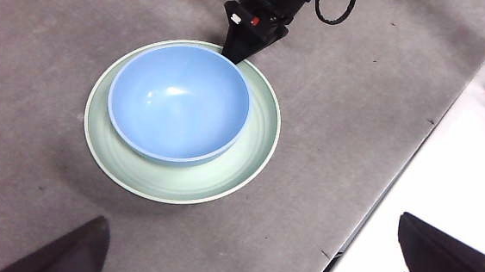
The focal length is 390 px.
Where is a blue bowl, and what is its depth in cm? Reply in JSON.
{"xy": [178, 102], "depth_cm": 44.0}
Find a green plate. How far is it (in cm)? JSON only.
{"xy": [213, 180], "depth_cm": 39.9}
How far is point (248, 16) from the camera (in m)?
0.419
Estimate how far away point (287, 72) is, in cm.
48.7
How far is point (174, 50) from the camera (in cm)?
43.0
